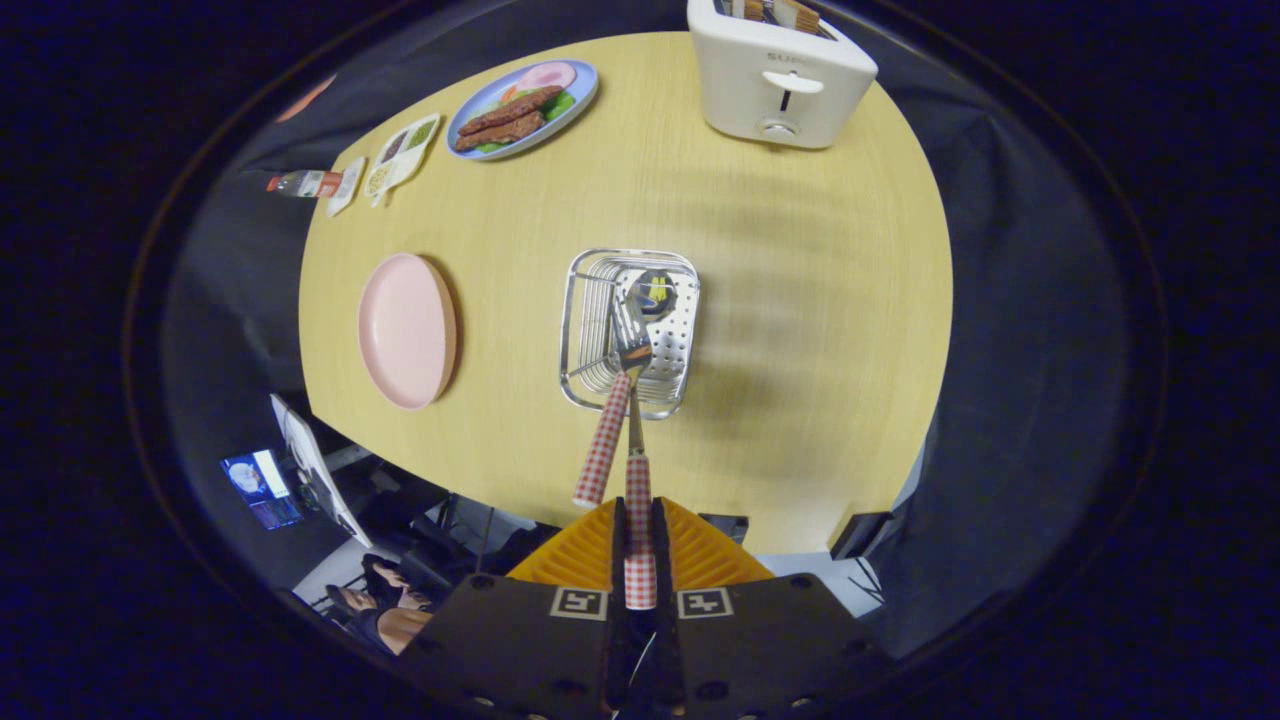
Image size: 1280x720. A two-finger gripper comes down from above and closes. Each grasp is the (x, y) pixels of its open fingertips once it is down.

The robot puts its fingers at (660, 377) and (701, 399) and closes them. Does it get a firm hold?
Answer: Yes

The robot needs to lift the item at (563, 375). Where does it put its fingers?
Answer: [[560, 306], [601, 318]]

